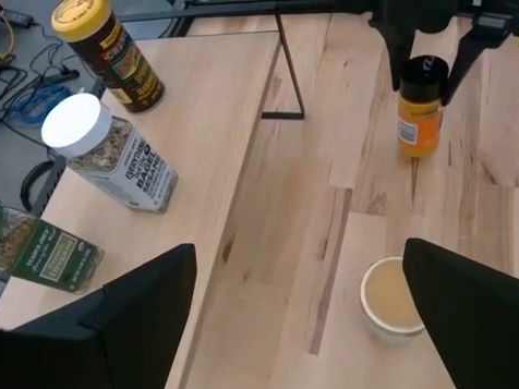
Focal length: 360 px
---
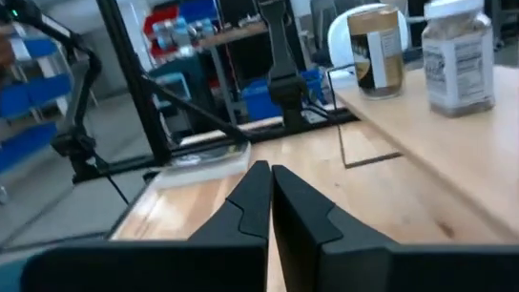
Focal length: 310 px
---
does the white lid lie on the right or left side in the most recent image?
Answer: right
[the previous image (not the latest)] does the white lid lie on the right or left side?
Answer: left
